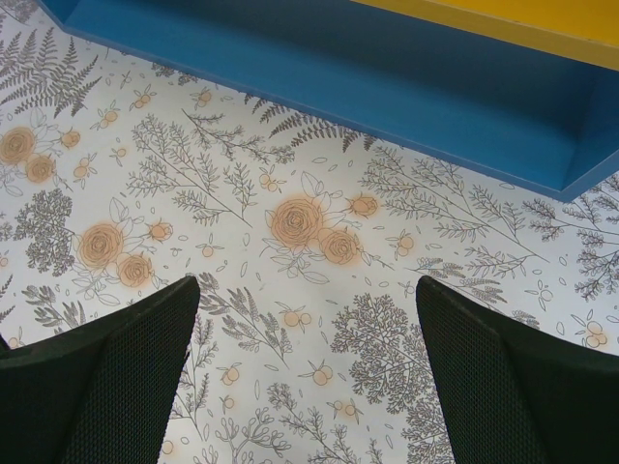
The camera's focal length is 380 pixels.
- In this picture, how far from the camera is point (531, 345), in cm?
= 8.1
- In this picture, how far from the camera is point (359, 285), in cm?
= 29.2
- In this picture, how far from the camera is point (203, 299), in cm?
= 30.3
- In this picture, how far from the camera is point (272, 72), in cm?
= 34.2
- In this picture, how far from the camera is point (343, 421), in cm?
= 26.7
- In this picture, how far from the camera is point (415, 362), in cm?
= 27.3
